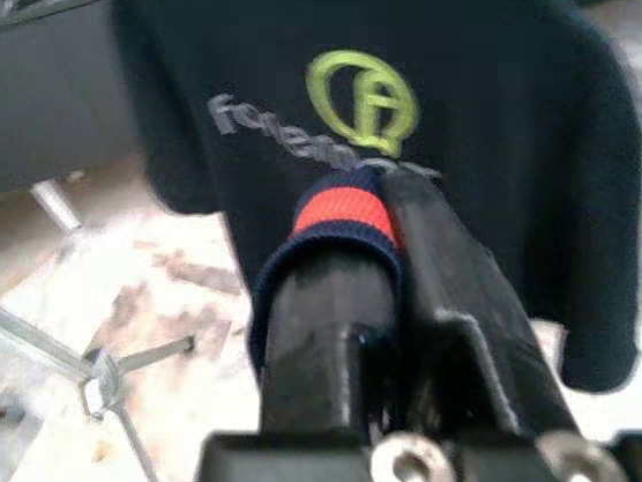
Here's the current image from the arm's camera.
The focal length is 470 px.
(1) Work out how far the surface at (44, 32) is from the camera's viewpoint. (in centimeters) Round it. Answer in JSON.
Solution: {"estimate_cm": 84}
(2) Determine whether the surface at (169, 388) is positioned at a distance of less than 58 centimetres from the camera. Answer in JSON.
Solution: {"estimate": false}
(3) quick q: the dark red-banded garment seen at (343, 222) under 4 centimetres from the cam? Answer in JSON.
Solution: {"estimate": false}
(4) Guess how far the surface at (140, 273) is from the lens. (in centimeters) Round it. Answer in JSON.
Solution: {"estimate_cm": 110}
